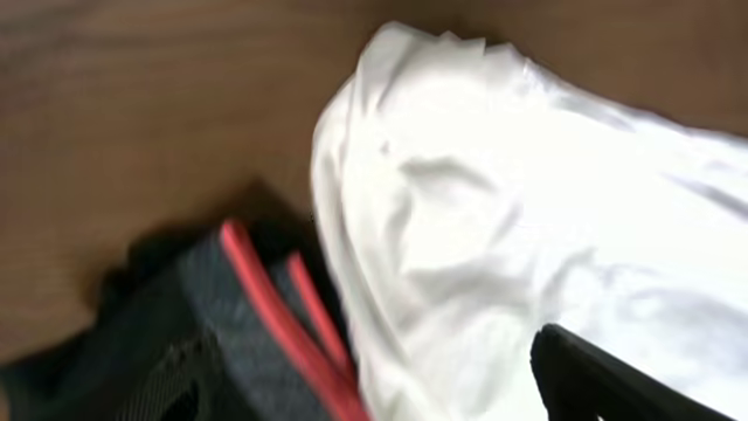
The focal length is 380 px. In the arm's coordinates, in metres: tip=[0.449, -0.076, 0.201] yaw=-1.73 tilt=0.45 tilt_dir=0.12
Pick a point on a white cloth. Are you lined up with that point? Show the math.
White cloth: pixel (526, 206)
Spot straight below the gripper: (409, 248)
Offset right in the image ≈ 0.088 m
Offset up in the image ≈ 0.034 m
Image right, in the arm's axes = (cos(yaw), sin(yaw)) = (cos(-1.73), sin(-1.73)) = (-0.159, -0.987)
Image up, in the arm's axes = (-sin(yaw), cos(yaw)) = (0.987, -0.159)
Move = offset right * image right + offset up * image up = 0.088 * (-0.159, -0.987) + 0.034 * (0.987, -0.159) = (0.020, -0.092) m
New position = tip + move = (0.449, -0.076) + (0.020, -0.092) = (0.469, -0.168) m
Length of the move = sqrt(0.020^2 + (-0.092)^2) = 0.094 m
Lined up (within 0.02 m)? 0.094 >= 0.02, so no
